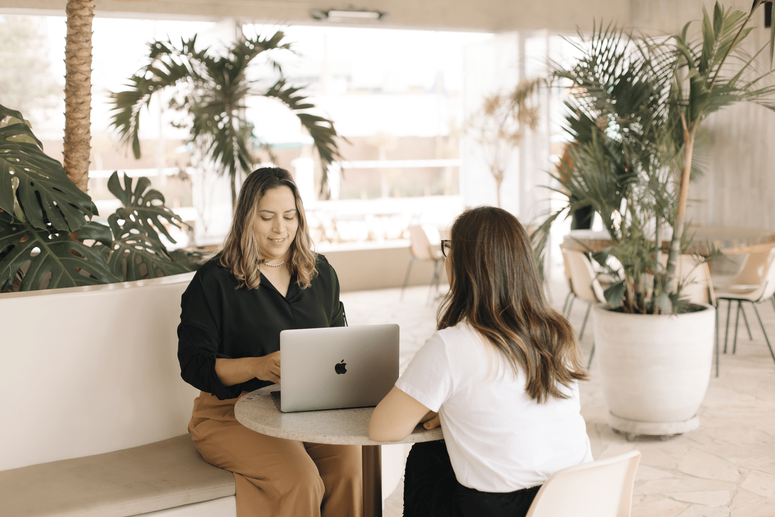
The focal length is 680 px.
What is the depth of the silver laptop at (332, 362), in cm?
171.6
